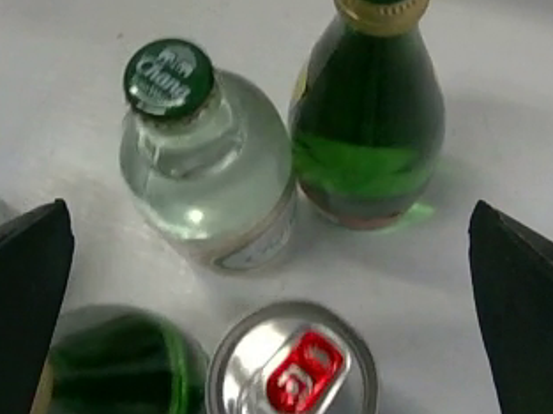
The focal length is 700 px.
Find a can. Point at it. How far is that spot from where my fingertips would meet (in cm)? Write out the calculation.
Where the fingertips would meet: at (267, 224), depth ≈ 14.9 cm
Can: at (290, 379), depth ≈ 20.4 cm
Ahead = object depth - fingertip depth = 20.4 - 14.9 = 5.5 cm
Right of the fingertips ≈ 0.5 cm
Down from the fingertips ≈ 5.2 cm
Total distance = √(ahead² + right² + down²) = √(5.5² + 0.5² + 5.2²) = 7.6 cm
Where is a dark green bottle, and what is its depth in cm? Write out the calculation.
Pixel: (366, 114)
Opposite edges: (301, 79), (435, 79)
Span in the image = 435 - 301 = 134 px
True span ≈ 4.9 cm
Distance from the camera = focal length × true span / span in the image = 700 × 4.9 / 134 = 25.6 cm
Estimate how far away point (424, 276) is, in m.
0.343
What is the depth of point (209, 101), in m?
0.205
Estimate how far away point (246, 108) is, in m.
0.239
